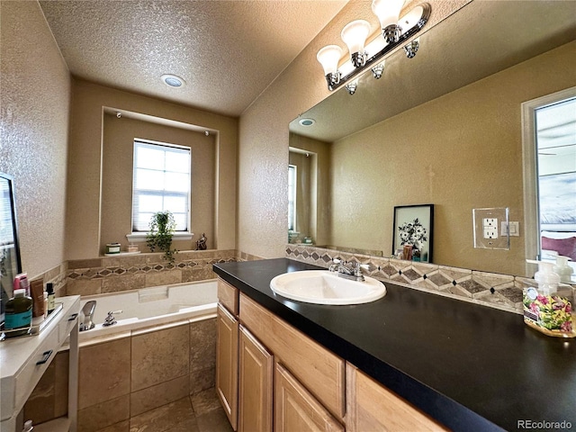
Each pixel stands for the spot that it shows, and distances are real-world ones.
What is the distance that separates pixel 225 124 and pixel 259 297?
8.36ft

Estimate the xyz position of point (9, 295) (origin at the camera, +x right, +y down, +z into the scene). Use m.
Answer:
(-1.24, 0.35, 1.07)

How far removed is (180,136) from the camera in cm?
290

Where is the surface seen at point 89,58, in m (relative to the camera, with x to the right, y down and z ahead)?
(-1.58, -1.26, 1.91)

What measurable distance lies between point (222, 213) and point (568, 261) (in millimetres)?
2782

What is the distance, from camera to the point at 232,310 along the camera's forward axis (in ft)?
4.39

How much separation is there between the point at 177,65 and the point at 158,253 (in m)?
1.85

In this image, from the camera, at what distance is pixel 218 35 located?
1.67 m

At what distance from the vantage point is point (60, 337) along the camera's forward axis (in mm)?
1087

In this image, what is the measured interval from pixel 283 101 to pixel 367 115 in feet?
3.16

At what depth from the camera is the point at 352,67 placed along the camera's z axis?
1.37m

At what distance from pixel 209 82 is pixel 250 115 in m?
0.57

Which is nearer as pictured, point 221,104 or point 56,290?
point 56,290

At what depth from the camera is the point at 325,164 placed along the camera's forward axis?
5.39ft

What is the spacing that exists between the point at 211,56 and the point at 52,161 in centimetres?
143

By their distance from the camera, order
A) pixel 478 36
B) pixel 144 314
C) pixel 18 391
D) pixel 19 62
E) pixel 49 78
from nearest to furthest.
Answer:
pixel 18 391, pixel 478 36, pixel 19 62, pixel 49 78, pixel 144 314

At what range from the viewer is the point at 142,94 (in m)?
2.47

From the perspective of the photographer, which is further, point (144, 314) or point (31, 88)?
point (144, 314)

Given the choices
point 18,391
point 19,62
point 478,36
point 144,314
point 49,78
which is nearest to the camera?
point 18,391

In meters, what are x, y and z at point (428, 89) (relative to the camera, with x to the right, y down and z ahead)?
(0.62, -0.56, 1.06)

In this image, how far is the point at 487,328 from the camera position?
681 mm

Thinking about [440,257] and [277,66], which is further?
[277,66]

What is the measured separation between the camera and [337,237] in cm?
152
